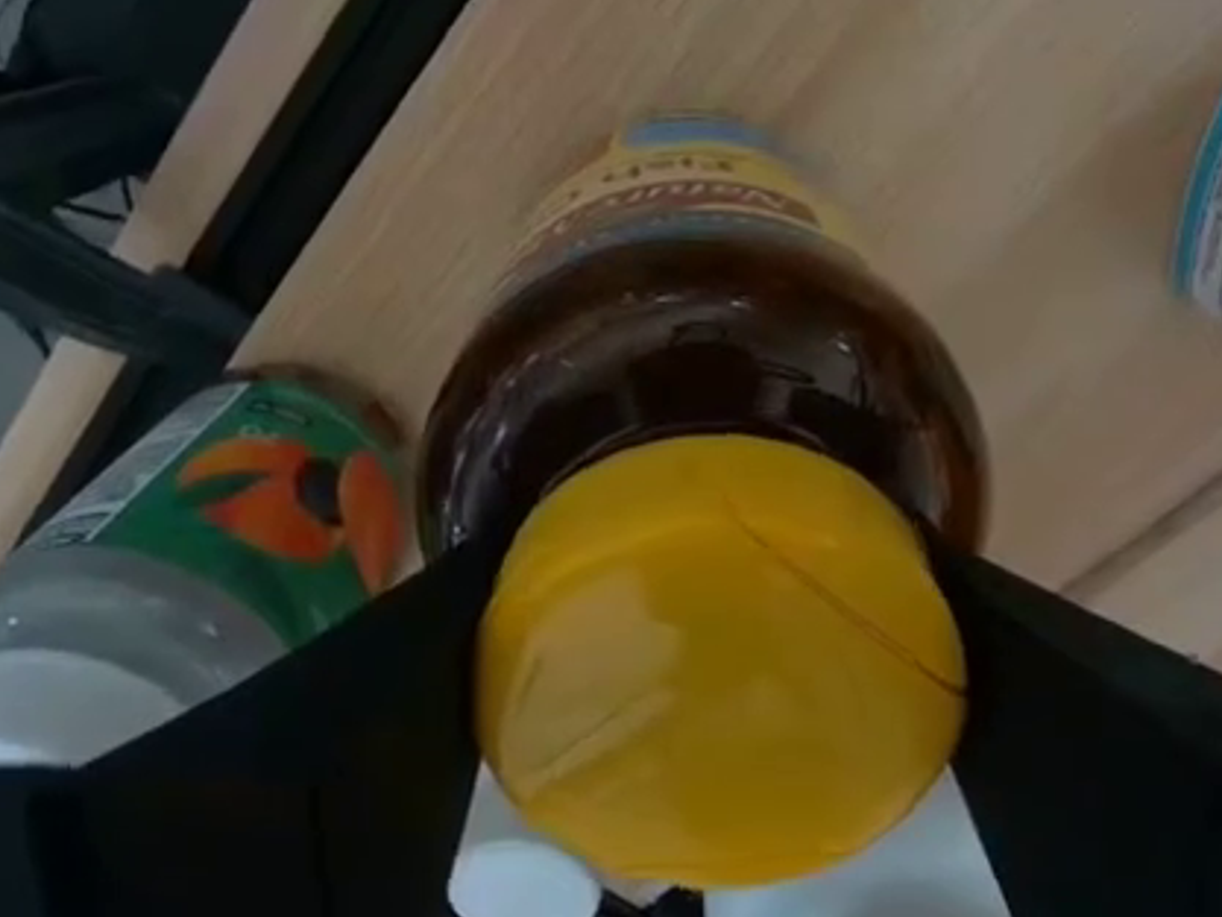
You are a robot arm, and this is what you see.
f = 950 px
Horizontal position check: is the yellow cap at (722, 660) right or left of the white cap at (30, 704) in the image?
[A] right
[B] left
[A] right
Can you confirm whether the yellow cap at (722, 660) is narrower than 20 millimetres?
[A] No
[B] Yes
[A] No
Does the yellow cap at (722, 660) have to move farther from or closer to the camera to get to the white cap at (30, 704)?
[A] closer
[B] farther
[B] farther
